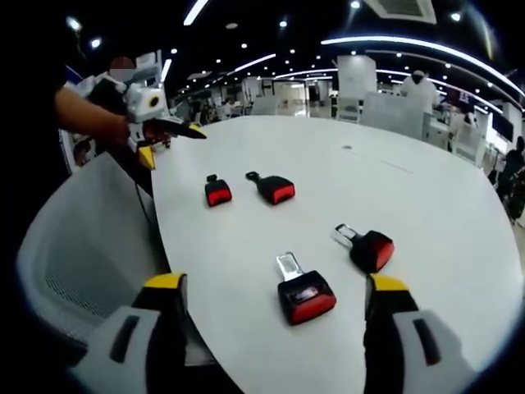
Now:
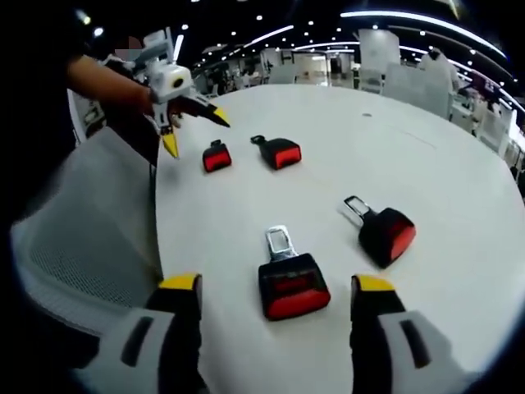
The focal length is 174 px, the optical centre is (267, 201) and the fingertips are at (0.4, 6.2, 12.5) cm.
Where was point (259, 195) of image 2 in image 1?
[263, 228]
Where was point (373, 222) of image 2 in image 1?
[360, 242]
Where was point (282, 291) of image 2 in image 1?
[300, 300]
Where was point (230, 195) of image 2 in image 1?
[237, 228]
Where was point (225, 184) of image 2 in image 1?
[230, 218]
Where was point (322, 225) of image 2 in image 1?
[320, 249]
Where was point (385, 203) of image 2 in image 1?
[368, 226]
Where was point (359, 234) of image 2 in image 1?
[350, 253]
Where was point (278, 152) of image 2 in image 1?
[275, 189]
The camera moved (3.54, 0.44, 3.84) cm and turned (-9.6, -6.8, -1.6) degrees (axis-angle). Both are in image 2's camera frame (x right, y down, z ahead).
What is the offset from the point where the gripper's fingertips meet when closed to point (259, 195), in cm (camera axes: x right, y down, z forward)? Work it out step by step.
In image 1: (263, 228)
Lens distortion: small
With the camera's turn undone = (263, 228) rotated by (9.6, 6.8, 1.6) degrees = (283, 199)
Parallax in x = 283 - 259 = 24 px
Pixels from centre = 283 - 267 = 16 px
Depth = (focal length * move right - pixels from centre * move ahead) / parallax = (174 * 3.54 - 16 * 3.84) / 24 = (615.96 - 61.44) / 24 = 554.52 / 24 = 23.1 cm
Right of the camera = (x - centre x) * depth / focal length = (259 - 267) * 23.1 / 174 = -1.1 cm
Down from the camera = (y - centre y) * depth / focal length = (195 - 201) * 23.1 / 174 = -0.8 cm
Offset = (right, down, depth) - fingertips = (-1.1, -0.8, 23.1) - (0.4, 6.2, 12.5) = (-1.5, -7.0, 10.6) cm
Would closing now pinch that exact spot? no
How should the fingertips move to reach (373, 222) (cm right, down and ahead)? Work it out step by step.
In image 1: (360, 242)
Lens distortion: noticeable, but triangulation still works here
With the camera's turn undone = (360, 242) rotated by (9.6, 6.8, 1.6) degrees = (385, 217)
Parallax in x = 385 - 373 = 12 px
Pixels from centre = 385 - 267 = 118 px
Depth = (focal length * move right - pixels from centre * move ahead) / parallax = (174 * 3.54 - 118 * 3.84) / 12 = (615.96 - 453.12) / 12 = 162.84 / 12 = 13.6 cm
Right of the camera: about 9.6 cm
Down from the camera: about 1.9 cm
Offset = (right, down, depth) - fingertips = (9.6, 1.9, 13.6) - (0.4, 6.2, 12.5) = (9.2, -4.3, 1.1) cm
Would closing now pinch that exact spot? no
